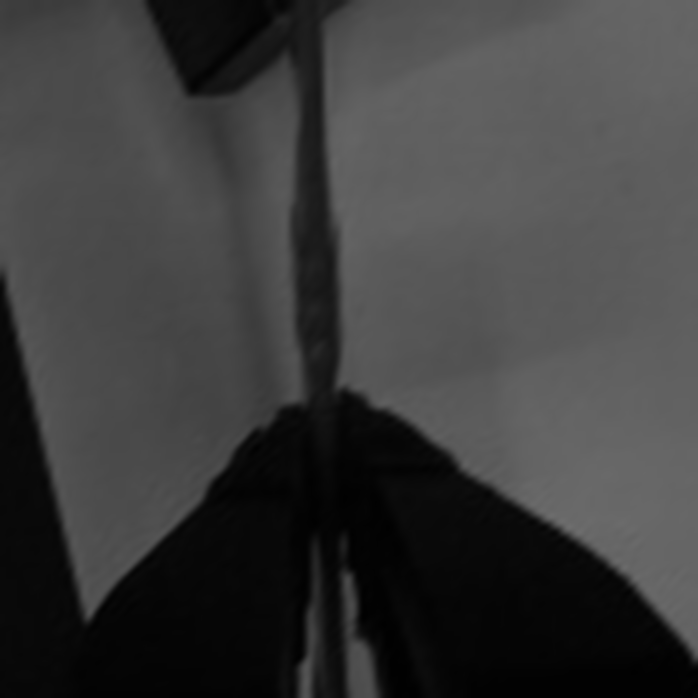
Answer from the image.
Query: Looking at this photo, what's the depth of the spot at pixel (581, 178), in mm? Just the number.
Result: 194
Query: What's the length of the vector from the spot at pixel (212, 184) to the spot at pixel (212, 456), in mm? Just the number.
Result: 49
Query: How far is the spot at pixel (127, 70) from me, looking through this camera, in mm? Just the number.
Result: 206
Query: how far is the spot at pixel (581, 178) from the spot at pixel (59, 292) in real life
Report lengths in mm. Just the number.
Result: 124
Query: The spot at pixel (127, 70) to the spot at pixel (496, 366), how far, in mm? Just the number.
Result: 99
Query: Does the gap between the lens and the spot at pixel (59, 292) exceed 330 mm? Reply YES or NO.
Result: NO
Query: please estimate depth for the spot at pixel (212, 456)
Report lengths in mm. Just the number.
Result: 214
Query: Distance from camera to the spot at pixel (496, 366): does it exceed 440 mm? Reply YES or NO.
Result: NO
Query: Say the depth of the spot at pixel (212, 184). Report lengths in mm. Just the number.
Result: 206
